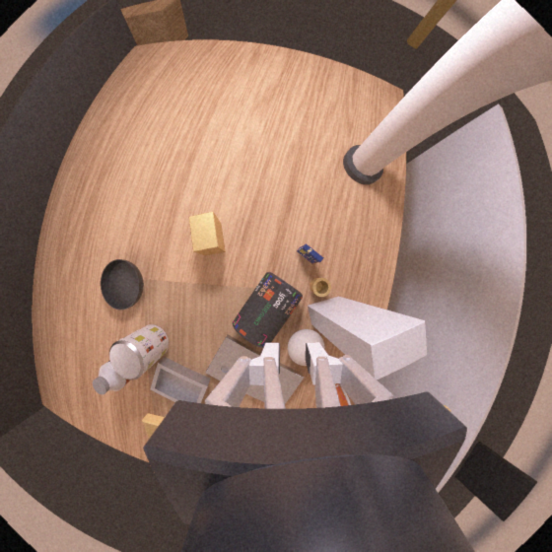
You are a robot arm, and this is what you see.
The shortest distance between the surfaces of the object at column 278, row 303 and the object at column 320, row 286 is 0.023 metres.
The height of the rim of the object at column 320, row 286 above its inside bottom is 0.032 metres.
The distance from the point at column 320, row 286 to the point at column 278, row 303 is 0.118 metres.
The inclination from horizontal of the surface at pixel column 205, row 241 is 0°.
